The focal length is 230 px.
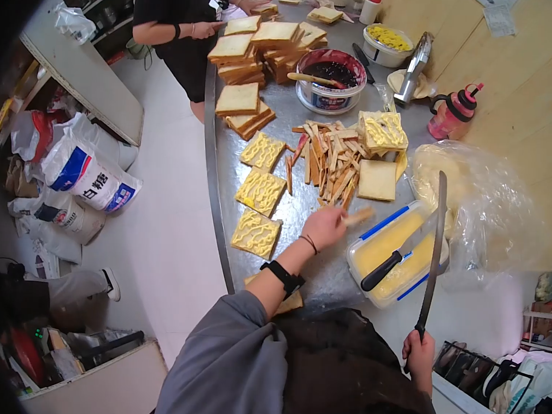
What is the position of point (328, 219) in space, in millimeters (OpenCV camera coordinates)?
(107, 25, 456)

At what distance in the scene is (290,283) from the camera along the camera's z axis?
44.0 cm

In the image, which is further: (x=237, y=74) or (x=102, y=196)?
(x=102, y=196)

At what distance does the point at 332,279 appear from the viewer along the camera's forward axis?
551 millimetres

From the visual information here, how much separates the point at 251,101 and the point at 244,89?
0.225ft

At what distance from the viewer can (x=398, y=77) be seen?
653 mm

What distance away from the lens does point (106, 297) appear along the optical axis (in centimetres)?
124.3

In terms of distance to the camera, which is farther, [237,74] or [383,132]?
[237,74]

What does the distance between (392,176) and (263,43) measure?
21.27 inches

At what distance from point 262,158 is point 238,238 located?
22.1 centimetres

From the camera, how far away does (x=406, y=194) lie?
572 mm

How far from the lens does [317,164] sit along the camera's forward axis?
0.585 metres

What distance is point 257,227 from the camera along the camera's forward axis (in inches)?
22.33

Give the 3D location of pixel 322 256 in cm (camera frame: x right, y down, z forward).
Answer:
(12.0, 13.0, 56.8)

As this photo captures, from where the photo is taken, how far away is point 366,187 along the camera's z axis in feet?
1.859

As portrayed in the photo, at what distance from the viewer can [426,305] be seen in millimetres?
324

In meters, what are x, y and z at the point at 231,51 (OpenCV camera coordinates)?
(-0.149, -0.458, 0.544)

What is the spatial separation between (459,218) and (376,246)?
219 millimetres

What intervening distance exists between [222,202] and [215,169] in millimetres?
102

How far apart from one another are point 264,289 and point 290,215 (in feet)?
0.825

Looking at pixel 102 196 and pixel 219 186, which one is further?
pixel 102 196

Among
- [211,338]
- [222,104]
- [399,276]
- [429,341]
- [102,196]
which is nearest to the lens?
[211,338]

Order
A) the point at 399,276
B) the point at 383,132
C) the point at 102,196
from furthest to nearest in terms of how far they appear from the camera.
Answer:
the point at 102,196, the point at 383,132, the point at 399,276
